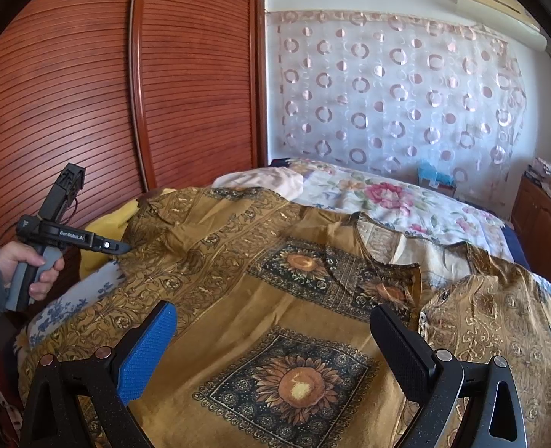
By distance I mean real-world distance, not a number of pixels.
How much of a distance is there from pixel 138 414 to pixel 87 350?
9.7 centimetres

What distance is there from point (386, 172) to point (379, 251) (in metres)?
1.813

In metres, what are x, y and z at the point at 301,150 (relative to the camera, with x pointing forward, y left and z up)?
(2.130, -0.242, 0.694)

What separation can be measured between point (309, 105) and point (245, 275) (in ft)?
6.583

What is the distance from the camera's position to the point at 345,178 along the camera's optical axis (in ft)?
3.989

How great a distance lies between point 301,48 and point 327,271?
6.946ft

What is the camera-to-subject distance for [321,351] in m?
0.159

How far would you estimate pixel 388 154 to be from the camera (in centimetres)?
173.5

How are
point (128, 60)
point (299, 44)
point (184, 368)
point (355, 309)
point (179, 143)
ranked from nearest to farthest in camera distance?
point (184, 368) → point (355, 309) → point (128, 60) → point (179, 143) → point (299, 44)

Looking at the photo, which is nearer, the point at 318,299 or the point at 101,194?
the point at 318,299

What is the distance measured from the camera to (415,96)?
1387 mm

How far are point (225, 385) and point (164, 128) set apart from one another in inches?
33.66

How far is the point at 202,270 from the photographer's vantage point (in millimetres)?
238

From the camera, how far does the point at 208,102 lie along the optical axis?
34.81 inches

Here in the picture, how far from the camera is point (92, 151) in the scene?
0.548 meters

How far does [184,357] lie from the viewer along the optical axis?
0.153 m

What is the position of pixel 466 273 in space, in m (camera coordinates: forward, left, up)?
(0.222, -0.245, -0.060)

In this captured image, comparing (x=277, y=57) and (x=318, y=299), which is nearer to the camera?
(x=318, y=299)

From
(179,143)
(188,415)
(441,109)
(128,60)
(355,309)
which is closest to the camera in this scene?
(188,415)

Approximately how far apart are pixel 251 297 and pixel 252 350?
0.057 meters

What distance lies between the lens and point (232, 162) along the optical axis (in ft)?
3.748

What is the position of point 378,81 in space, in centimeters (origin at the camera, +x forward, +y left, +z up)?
(148.4, -81.5, 114.3)

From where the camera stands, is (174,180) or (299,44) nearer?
(174,180)
